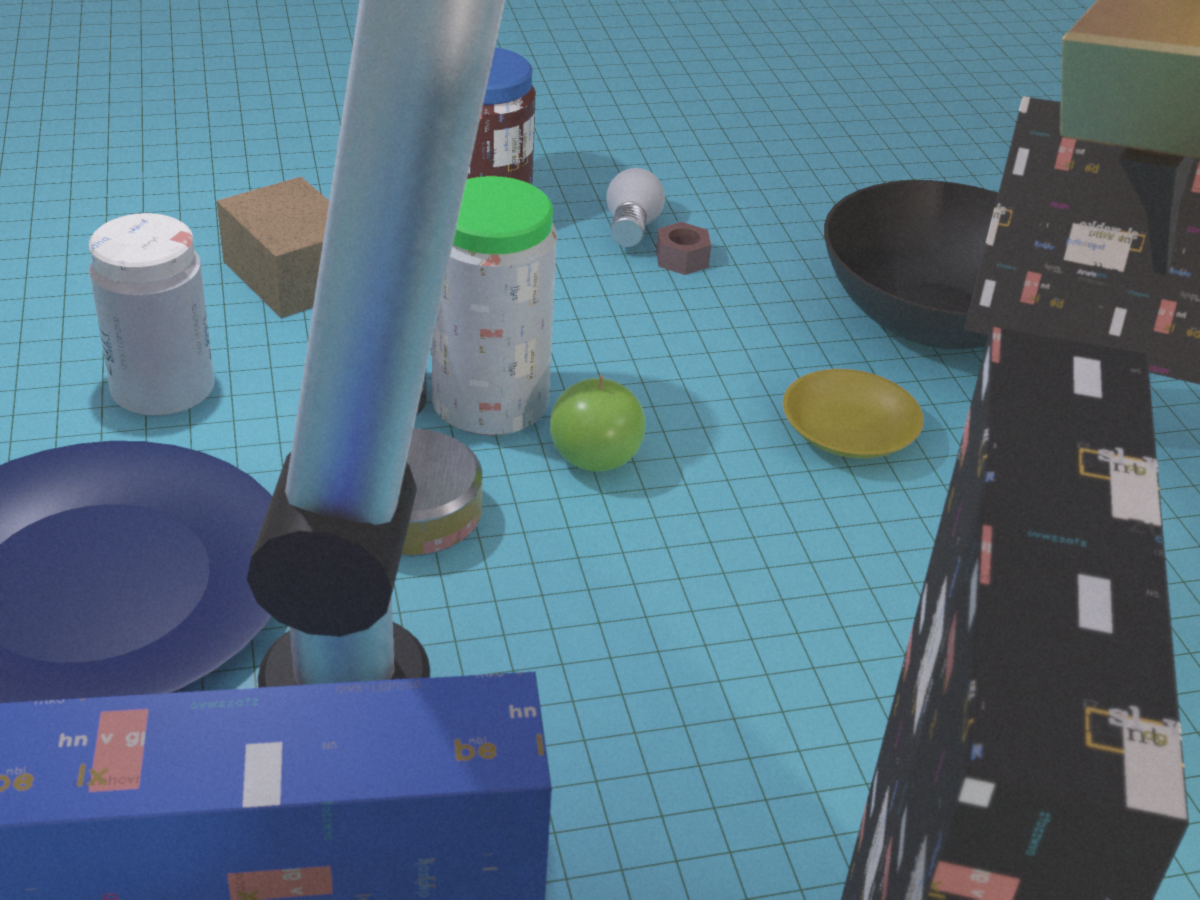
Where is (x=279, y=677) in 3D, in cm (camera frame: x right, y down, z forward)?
(-16.2, 11.5, 77.8)

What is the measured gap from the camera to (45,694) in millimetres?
790

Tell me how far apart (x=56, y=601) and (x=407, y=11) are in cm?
45.8

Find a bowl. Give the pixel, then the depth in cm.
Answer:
(913,256), 117.6 cm

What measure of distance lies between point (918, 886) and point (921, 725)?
0.083 m

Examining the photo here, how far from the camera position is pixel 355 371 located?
635mm

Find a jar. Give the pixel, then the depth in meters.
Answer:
(496, 310), 0.928 meters

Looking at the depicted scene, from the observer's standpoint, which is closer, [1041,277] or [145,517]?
[1041,277]

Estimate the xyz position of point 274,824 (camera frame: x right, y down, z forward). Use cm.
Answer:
(-12.0, 13.8, 56.7)

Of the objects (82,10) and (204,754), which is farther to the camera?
(82,10)

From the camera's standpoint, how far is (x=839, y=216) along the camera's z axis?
113.7 cm

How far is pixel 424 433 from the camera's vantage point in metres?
0.938

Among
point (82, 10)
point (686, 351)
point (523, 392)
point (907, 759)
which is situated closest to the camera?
point (907, 759)

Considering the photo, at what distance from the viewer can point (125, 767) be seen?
22.45 inches

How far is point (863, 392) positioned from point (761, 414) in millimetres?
73

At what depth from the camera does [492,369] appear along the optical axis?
0.956m

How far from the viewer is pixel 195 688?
2.672 ft

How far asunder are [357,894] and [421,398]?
45.6 centimetres

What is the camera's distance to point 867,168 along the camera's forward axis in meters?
1.311
